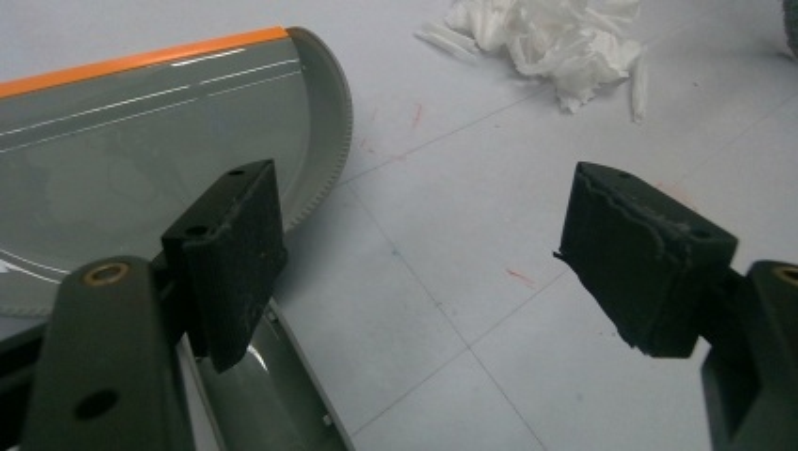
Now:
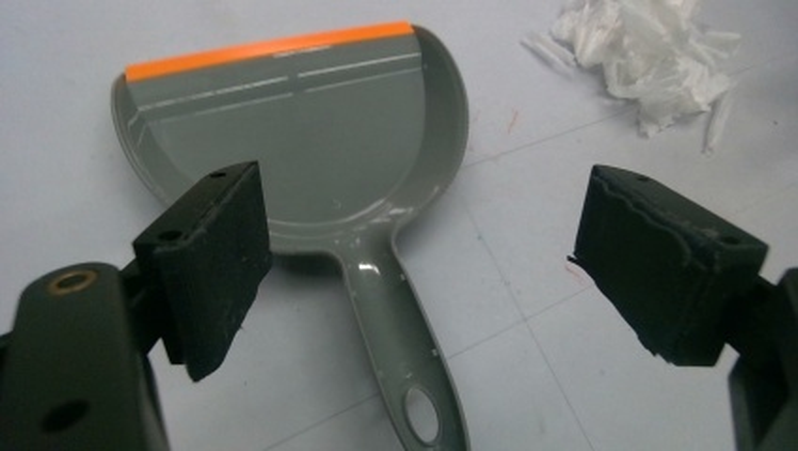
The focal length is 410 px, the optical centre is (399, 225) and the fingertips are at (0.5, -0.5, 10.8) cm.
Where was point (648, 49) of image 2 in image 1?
[549, 19]
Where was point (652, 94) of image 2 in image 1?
[563, 65]
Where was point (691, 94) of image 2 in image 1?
[605, 60]
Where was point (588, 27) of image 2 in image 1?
[483, 10]
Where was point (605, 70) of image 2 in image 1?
[510, 50]
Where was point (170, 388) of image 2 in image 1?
out of view
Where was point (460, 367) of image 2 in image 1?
[390, 428]
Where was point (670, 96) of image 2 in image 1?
[583, 64]
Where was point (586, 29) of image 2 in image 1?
[481, 12]
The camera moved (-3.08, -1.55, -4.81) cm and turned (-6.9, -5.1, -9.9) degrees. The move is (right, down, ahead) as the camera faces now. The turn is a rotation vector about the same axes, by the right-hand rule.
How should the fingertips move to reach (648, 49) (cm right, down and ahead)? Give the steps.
In image 1: (549, 19)
Lens distortion: small
Without the rotation = (549, 19) rotated by (6.9, 5.1, 9.9) degrees = (646, -21)
Parallax in y = -21 − 49 = -70 px
Pixels from centre = -21 − 225 = -246 px
Depth = (focal length × move down − pixels from centre × move ahead) / parallax = (410 × (-1.55) − (-246) × (-4.81)) / (-70) = (-635.5 − 1183.26) / (-70) = -1818.76 / (-70) = 26.0 cm
Right of the camera ≈ 16.0 cm
Down from the camera ≈ -11.3 cm
Offset = (right, down, depth) − fingertips = (16.0, -11.3, 26.0) − (0.5, -0.5, 10.8) = (15.5, -10.8, 15.2) cm
Would closing now pinch that exact spot? no
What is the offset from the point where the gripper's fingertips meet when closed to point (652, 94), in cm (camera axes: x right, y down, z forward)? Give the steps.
In image 1: (563, 65)
Lens distortion: small
Without the rotation = (563, 65) rotated by (6.9, 5.1, 9.9) degrees = (650, 34)
Parallax in y = 34 − 94 = -60 px
Pixels from centre = 34 − 225 = -191 px
Depth = (focal length × move down − pixels from centre × move ahead) / parallax = (410 × (-1.55) − (-191) × (-4.81)) / (-60) = (-635.5 − 918.71) / (-60) = -1554.21 / (-60) = 25.9 cm
Right of the camera ≈ 16.1 cm
Down from the camera ≈ -8.4 cm
Offset = (right, down, depth) − fingertips = (16.1, -8.4, 25.9) − (0.5, -0.5, 10.8) = (15.6, -7.9, 15.1) cm
Would closing now pinch that exact spot? no
